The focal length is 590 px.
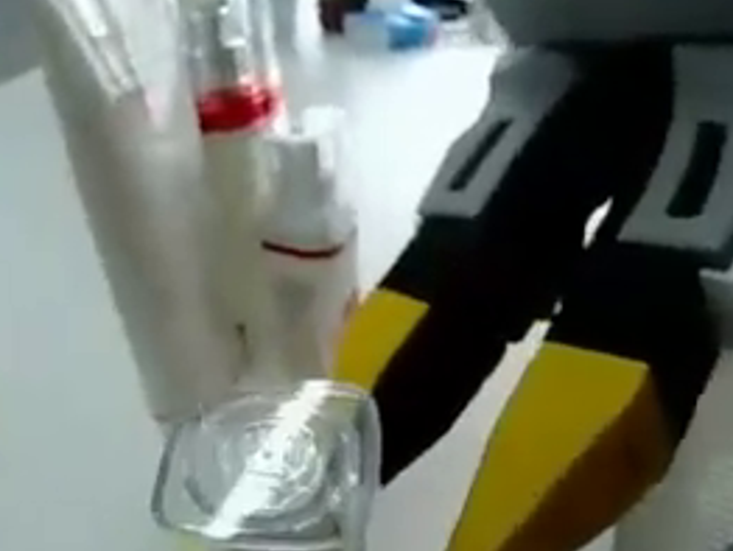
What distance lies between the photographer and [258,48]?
0.189 metres

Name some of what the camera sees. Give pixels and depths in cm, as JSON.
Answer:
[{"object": "red collar", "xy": [239, 99], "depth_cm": 18.6}]

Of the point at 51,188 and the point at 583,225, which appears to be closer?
the point at 583,225

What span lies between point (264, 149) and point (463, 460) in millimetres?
135

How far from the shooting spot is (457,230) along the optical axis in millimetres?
125

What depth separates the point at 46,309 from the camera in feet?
1.014

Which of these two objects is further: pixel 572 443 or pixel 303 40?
pixel 303 40

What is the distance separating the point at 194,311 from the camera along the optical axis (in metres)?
0.176

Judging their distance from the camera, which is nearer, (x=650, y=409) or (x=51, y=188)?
(x=650, y=409)

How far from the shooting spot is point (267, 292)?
0.656ft

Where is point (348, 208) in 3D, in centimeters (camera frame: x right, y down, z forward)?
(-0.5, -2.2, 19.4)

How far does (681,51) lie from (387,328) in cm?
9.1

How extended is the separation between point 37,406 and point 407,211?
0.262 m

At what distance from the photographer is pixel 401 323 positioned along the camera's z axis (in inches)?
4.60

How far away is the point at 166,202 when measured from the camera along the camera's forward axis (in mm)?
156

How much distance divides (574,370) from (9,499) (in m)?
0.219

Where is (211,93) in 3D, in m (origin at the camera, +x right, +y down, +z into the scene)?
(-0.048, -0.061, 0.184)

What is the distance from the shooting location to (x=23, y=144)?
24.10 inches
